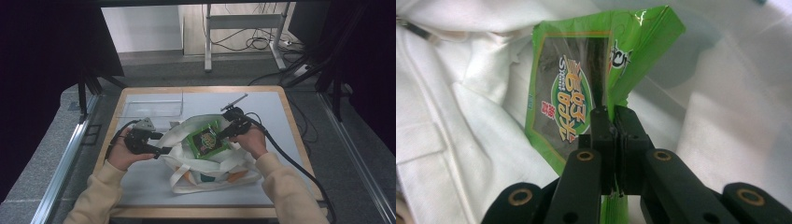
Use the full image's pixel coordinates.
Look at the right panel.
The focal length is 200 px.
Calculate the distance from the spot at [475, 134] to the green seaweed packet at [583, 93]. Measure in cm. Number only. 12.5
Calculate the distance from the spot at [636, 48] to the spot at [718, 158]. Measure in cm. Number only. 8.9
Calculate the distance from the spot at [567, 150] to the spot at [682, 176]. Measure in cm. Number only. 9.0
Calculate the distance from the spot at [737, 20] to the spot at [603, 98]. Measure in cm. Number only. 6.5
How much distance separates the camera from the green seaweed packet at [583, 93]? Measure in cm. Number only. 11.7
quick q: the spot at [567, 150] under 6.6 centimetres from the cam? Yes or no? no
